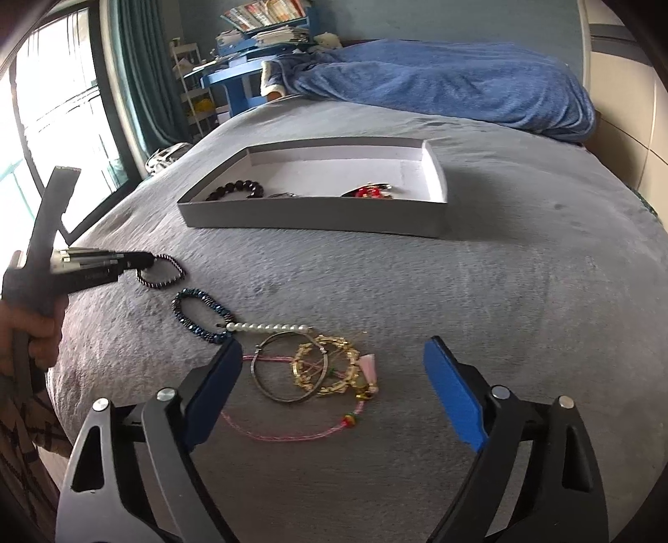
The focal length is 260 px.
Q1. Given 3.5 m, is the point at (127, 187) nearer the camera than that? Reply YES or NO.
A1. YES

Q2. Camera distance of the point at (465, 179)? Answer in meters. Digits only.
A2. 0.305

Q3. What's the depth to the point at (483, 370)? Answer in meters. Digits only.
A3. 0.128

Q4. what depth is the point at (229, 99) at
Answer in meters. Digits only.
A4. 1.501

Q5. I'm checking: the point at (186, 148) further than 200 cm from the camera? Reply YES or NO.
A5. NO

